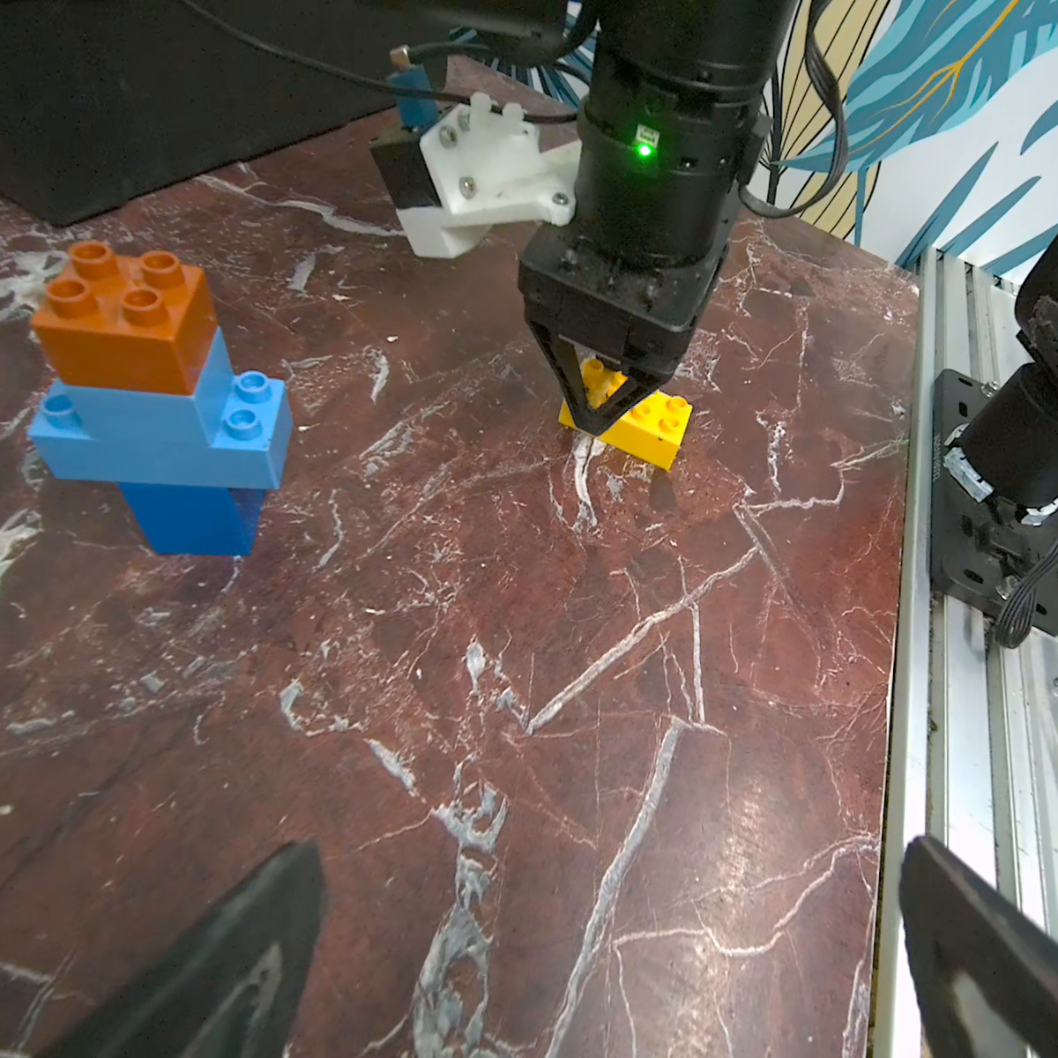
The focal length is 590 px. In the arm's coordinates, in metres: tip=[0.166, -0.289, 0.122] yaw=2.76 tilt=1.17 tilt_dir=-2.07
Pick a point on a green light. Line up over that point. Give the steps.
Green light: at (645, 149)
Going straight down, the gripper lands at: (512, 947)
Gap right in the image ≈ 0.005 m
Gap up in the image ≈ 0.185 m
Image right, in the arm's axes = (cos(yaw), sin(yaw)) = (cos(2.76), sin(2.76)) = (-0.928, 0.372)
Image up, in the arm's axes = (-sin(yaw), cos(yaw)) = (-0.372, -0.928)
Move = gap right · image right + gap up · image up = 0.005 · (-0.928, 0.372) + 0.185 · (-0.372, -0.928) = (-0.073, -0.170) m
New position = tip + move = (0.166, -0.289) + (-0.073, -0.170) = (0.093, -0.459) m
Distance to move = √((-0.073)² + (-0.170)²) = 0.185 m
Lined up before moving (within 0.02 m)? 0.185 ≥ 0.02, so no
